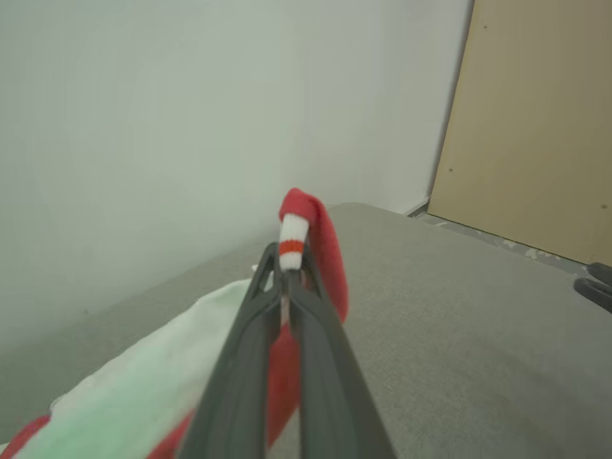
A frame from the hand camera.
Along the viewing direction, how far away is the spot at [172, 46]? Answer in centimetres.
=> It's 45.3 cm away.
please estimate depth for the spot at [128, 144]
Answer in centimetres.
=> I'd say 44.1 cm.
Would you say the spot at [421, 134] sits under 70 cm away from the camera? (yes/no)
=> No
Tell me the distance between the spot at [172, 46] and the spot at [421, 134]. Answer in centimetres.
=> Roughly 97.6 cm in a straight line.
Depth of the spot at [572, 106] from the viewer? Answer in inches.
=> It's 37.3 in away.
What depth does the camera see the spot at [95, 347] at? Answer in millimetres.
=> It's about 274 mm away.
